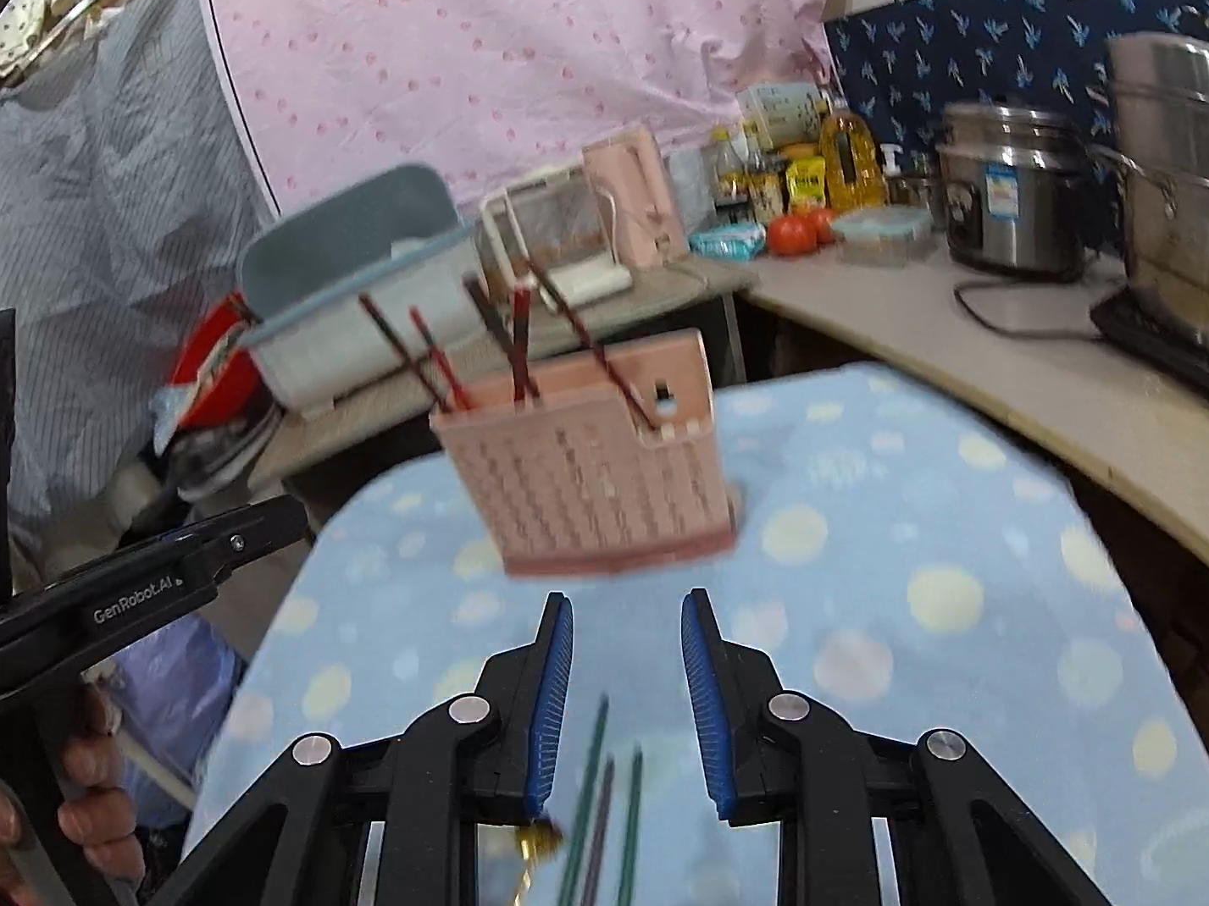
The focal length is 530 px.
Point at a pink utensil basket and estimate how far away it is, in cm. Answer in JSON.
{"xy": [573, 489], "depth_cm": 35.3}
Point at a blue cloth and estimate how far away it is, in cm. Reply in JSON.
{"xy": [917, 574], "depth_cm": 30.8}
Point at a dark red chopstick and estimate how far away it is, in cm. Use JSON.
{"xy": [460, 394], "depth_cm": 37.7}
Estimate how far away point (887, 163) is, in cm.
88.5
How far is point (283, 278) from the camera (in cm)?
75.9
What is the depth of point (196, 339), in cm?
80.5
